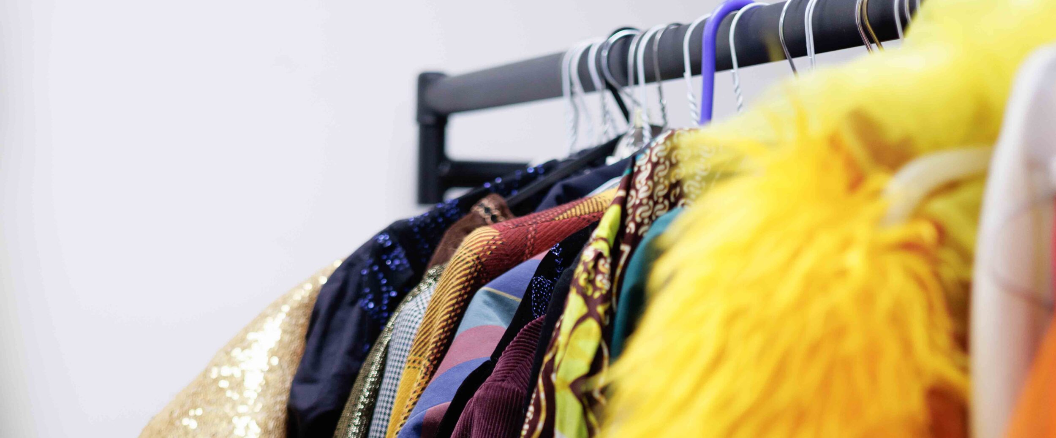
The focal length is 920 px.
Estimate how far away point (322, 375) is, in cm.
93.9
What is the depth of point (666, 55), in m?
0.91
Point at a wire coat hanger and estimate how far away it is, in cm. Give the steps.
Location: (689, 70)
Endpoints: (691, 121), (693, 20)
Size in the image = sqrt((693 - 691)^2 + (121 - 20)^2) = 101 px
Physical size ≈ 10.0 cm
Distance from the camera = focal length * physical size / size in the image = 920 * 10.0 / 101 = 91.1 cm
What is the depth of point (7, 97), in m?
1.30
